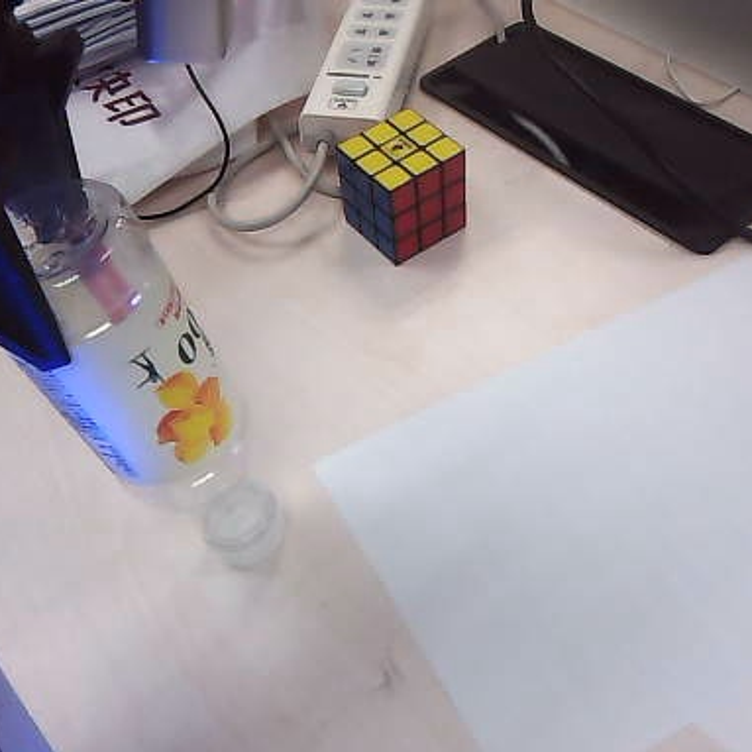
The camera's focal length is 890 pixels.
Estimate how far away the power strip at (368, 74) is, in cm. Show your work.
Physical size ~ 6.2 cm
Endpoints: (327, 56), (408, 91)
Size in the image = sqrt((408 - 327)**2 + (91 - 56)**2) = 88 px
Distance from the camera = focal length * physical size / size in the image = 890 * 6.2 / 88 = 62.7 cm
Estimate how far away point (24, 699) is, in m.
0.425
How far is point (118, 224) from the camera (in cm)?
31.4
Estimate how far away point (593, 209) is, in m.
0.580
